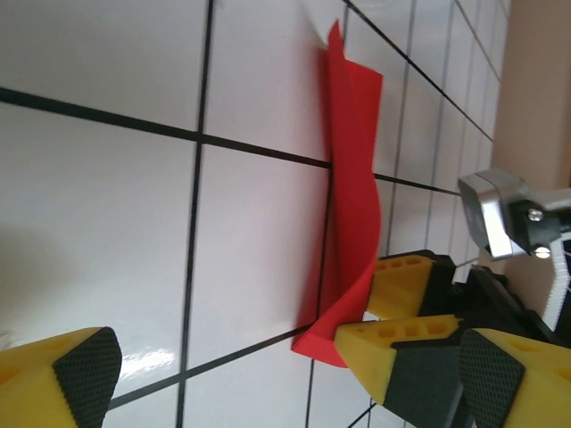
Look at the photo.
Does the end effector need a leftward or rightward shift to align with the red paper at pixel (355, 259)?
right

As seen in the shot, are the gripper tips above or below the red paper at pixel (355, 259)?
below

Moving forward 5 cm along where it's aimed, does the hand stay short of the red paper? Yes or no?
yes

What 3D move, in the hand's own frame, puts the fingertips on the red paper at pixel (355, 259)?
4.2 cm to the right, 4.7 cm down and 11.3 cm forward

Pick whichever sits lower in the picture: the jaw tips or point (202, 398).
point (202, 398)

